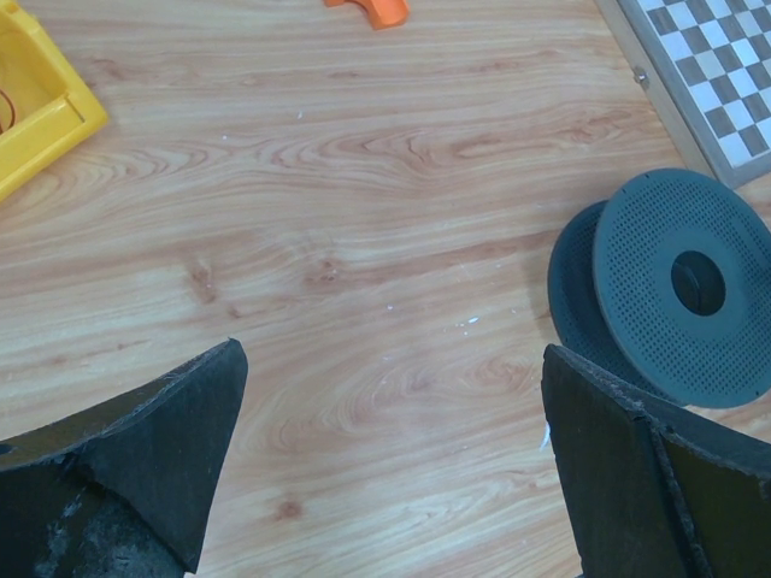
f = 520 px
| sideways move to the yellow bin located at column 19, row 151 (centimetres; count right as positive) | -24 |
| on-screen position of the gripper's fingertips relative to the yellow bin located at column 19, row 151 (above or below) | below |
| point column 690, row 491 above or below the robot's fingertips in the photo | below |
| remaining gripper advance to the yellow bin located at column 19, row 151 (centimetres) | 19 |
